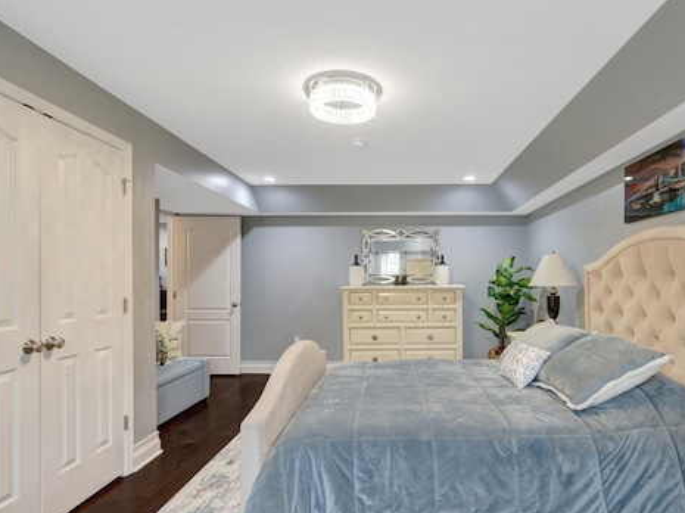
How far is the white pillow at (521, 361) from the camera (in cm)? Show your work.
Edge pixels: (542, 348), (516, 387)
True size ≈ 27.4 cm
Size in the image = sqrt((542 - 516)^2 + (387 - 348)^2) = 47 px
Focal length ≈ 410 px
Depth = focal length * true size / size in the image = 410 * 27.4 / 47 = 239.0 cm
